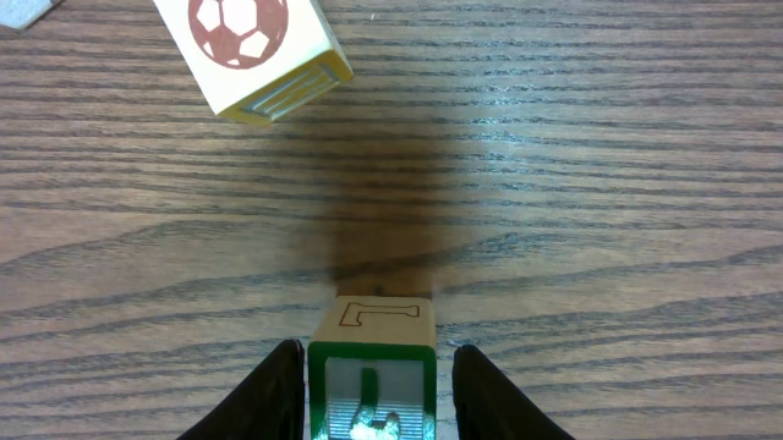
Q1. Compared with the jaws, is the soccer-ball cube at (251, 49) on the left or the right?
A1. left

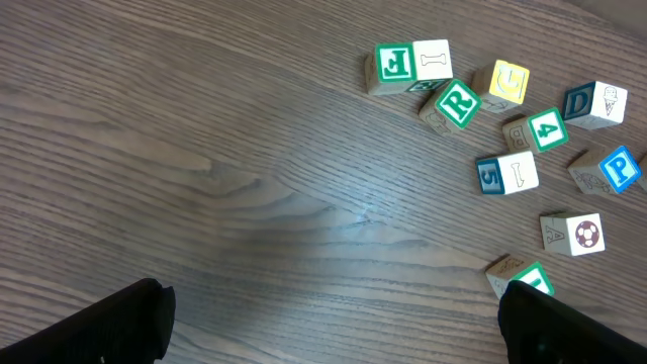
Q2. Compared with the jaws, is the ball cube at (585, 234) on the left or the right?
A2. right

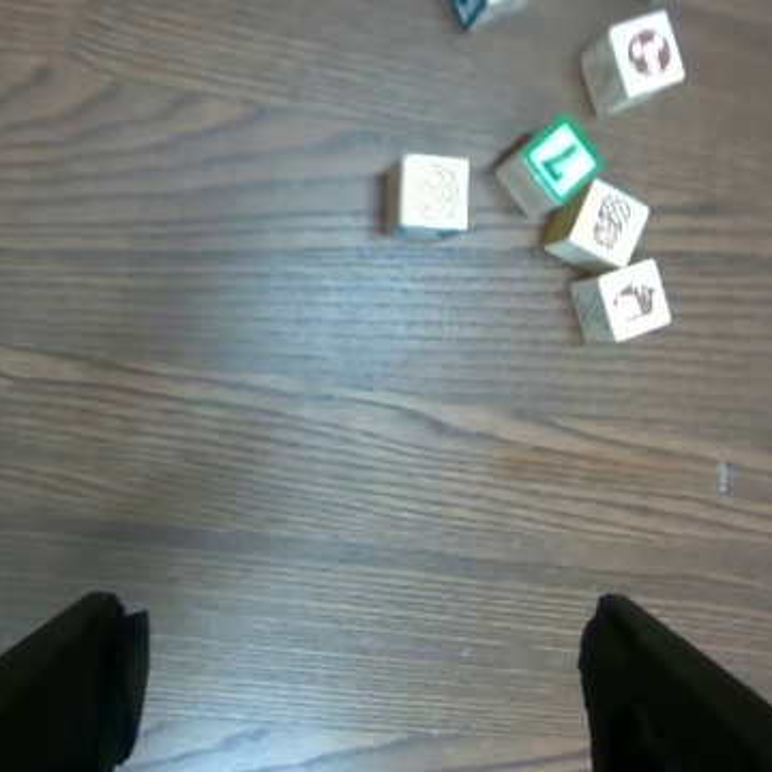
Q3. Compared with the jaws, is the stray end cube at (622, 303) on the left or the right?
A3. right

